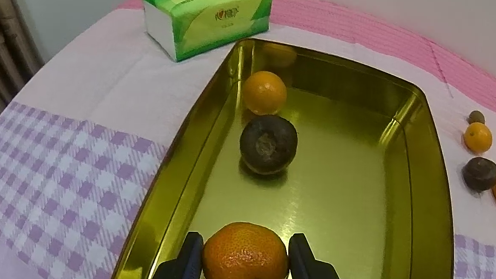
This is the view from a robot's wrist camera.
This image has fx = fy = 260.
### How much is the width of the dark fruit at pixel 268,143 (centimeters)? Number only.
3.9

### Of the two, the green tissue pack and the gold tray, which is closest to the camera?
gold tray

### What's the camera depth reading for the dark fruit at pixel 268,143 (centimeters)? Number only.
17.6

